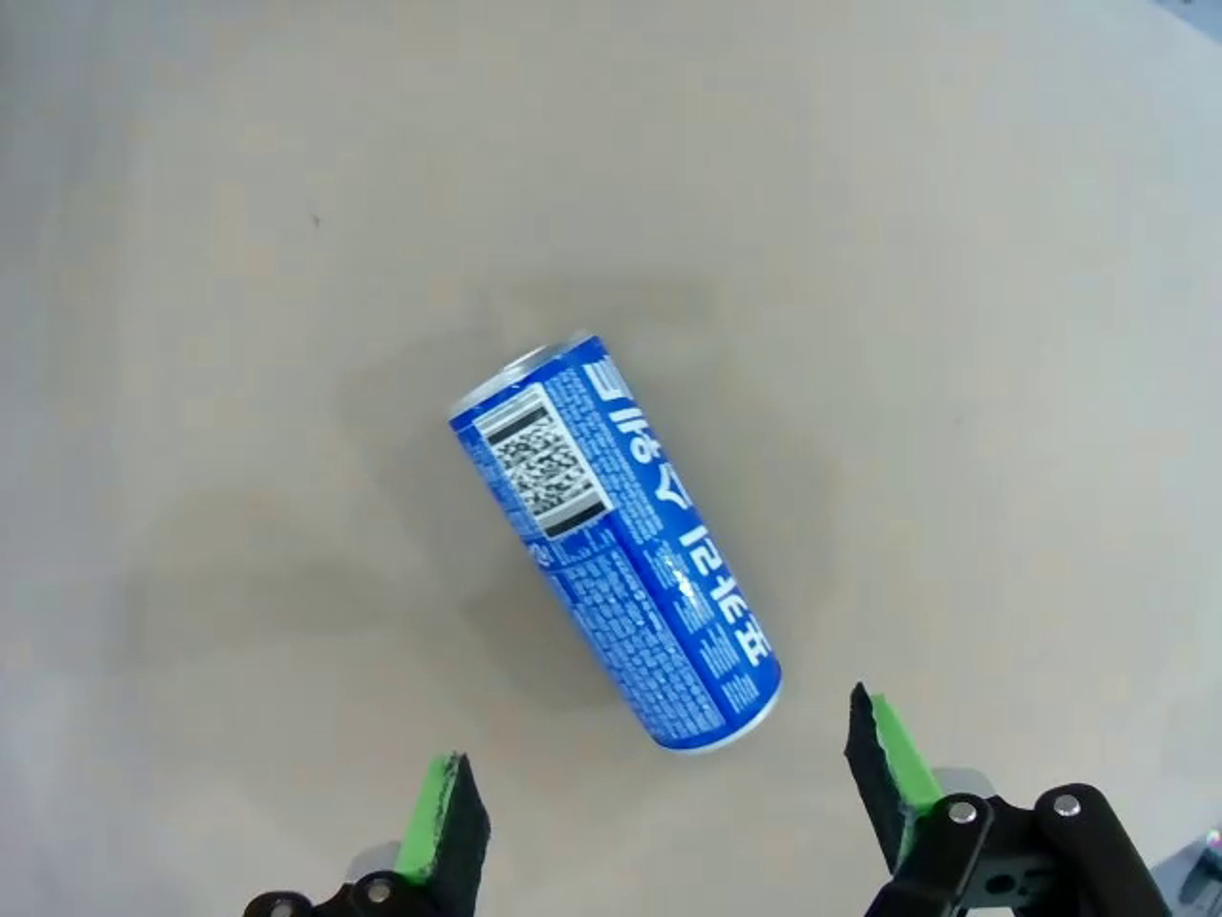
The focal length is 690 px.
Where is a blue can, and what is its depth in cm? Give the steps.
Position in the image: (621, 575)
Edge pixels: (556, 591), (695, 507)
Size in pixels = √((695 − 556)² + (591 − 507)²) = 162 px
Real size ≈ 4.9 cm
Distance from the camera = focal length × real size ÷ size in pixels = 690 × 4.9 ÷ 162 = 20.9 cm
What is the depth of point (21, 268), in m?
0.18
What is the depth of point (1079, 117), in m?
0.26
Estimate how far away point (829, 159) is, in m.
0.25
